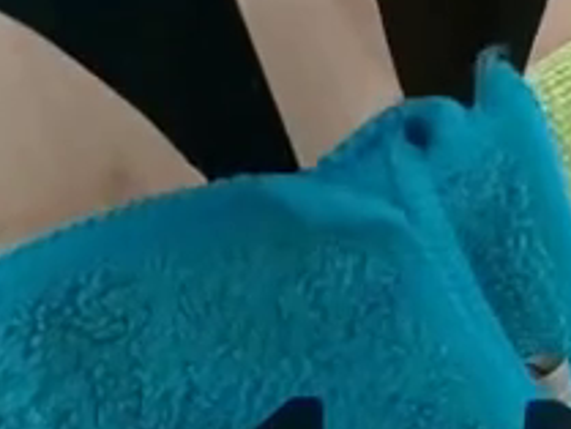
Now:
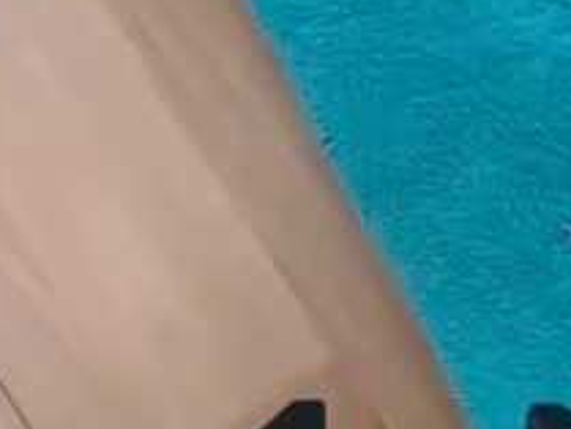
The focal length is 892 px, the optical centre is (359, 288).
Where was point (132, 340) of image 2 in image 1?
out of view
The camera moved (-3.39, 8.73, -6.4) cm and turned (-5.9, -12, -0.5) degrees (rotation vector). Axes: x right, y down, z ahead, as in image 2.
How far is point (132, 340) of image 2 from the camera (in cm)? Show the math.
In image 1: out of view, so can't triangulate
Depth by eye ≈ 20.3 cm
